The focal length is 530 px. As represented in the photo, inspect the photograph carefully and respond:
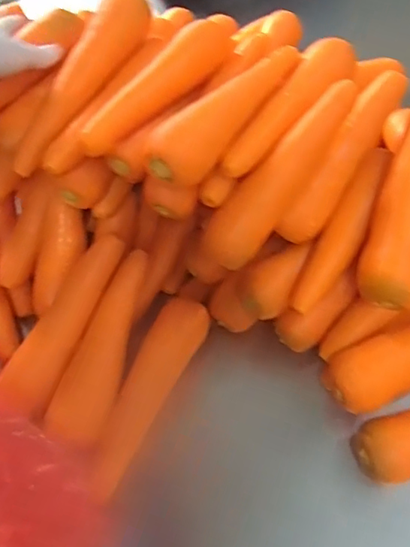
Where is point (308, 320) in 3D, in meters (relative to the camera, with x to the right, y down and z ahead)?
(0.091, 0.040, 0.461)

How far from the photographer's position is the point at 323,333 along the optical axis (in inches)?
18.18

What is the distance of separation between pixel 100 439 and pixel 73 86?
30.0 centimetres

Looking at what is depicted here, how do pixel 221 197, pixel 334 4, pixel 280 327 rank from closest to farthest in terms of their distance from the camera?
pixel 221 197 → pixel 280 327 → pixel 334 4

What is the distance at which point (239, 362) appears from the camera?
20.25 inches

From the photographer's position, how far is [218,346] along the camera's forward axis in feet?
1.718

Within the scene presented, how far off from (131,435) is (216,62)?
0.333 metres

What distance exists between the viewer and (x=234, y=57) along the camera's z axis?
0.452 meters

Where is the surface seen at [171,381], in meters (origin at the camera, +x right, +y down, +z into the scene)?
(-0.029, 0.096, 0.491)

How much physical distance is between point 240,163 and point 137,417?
24.2cm

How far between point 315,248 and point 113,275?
0.185 meters

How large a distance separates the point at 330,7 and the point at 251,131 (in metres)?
0.560

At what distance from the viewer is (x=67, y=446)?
0.472 meters

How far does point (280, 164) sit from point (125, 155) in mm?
128

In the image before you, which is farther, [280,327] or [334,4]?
[334,4]

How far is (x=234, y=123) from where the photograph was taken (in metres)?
0.401

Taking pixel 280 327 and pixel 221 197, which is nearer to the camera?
pixel 221 197

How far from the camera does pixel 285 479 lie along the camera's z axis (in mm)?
467

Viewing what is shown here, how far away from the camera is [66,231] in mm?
510

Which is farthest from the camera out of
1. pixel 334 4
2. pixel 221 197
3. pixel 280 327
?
pixel 334 4

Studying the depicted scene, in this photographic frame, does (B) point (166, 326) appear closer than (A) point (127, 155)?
No

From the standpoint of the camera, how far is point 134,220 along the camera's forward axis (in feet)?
1.775

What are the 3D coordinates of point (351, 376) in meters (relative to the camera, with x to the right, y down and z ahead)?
(0.115, 0.080, 0.416)
